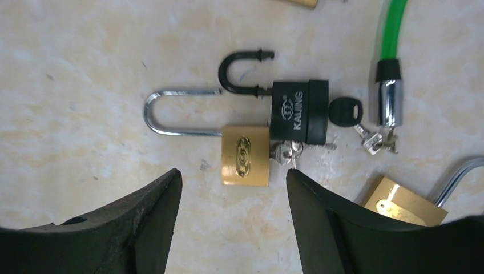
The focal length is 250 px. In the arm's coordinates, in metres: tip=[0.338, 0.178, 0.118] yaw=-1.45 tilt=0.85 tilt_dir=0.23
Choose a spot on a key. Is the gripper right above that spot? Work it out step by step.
Key: pixel (372, 142)
Spot straight below the gripper: (247, 158)
Offset right in the picture ≈ 0.116 m
Offset up in the picture ≈ 0.014 m
Picture right, in the arm's axes = (cos(yaw), sin(yaw)) = (cos(-1.45), sin(-1.45)) = (0.121, -0.993)
Picture up, in the arm's axes = (-sin(yaw), cos(yaw)) = (0.993, 0.121)
Move = offset right * picture right + offset up * picture up = 0.116 * (0.121, -0.993) + 0.014 * (0.993, 0.121) = (0.028, -0.113) m
New position = tip + move = (0.338, 0.178) + (0.028, -0.113) = (0.366, 0.065) m
Length of the move = sqrt(0.028^2 + (-0.113)^2) = 0.116 m
Lined up (within 0.02 m)? 0.116 >= 0.02, so no
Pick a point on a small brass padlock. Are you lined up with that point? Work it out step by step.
Small brass padlock: pixel (244, 139)
Spot straight below the gripper: (247, 158)
Offset right in the picture ≈ -0.003 m
Offset up in the picture ≈ 0.017 m
Picture right, in the arm's axes = (cos(yaw), sin(yaw)) = (cos(-1.45), sin(-1.45)) = (0.121, -0.993)
Picture up, in the arm's axes = (-sin(yaw), cos(yaw)) = (0.993, 0.121)
Move = offset right * picture right + offset up * picture up = -0.003 * (0.121, -0.993) + 0.017 * (0.993, 0.121) = (0.017, 0.005) m
New position = tip + move = (0.338, 0.178) + (0.017, 0.005) = (0.355, 0.183) m
Length of the move = sqrt(0.017^2 + 0.005^2) = 0.018 m
Lined up (within 0.02 m)? 0.018 < 0.02, so yes
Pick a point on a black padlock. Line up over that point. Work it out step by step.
Black padlock: pixel (301, 107)
Spot straight below the gripper: (247, 158)
Offset right in the picture ≈ 0.048 m
Offset up in the picture ≈ 0.046 m
Picture right, in the arm's axes = (cos(yaw), sin(yaw)) = (cos(-1.45), sin(-1.45)) = (0.121, -0.993)
Picture up, in the arm's axes = (-sin(yaw), cos(yaw)) = (0.993, 0.121)
Move = offset right * picture right + offset up * picture up = 0.048 * (0.121, -0.993) + 0.046 * (0.993, 0.121) = (0.051, -0.042) m
New position = tip + move = (0.338, 0.178) + (0.051, -0.042) = (0.389, 0.136) m
Length of the move = sqrt(0.051^2 + (-0.042)^2) = 0.066 m
Lined up before the move (within 0.02 m)? 0.066 >= 0.02, so no
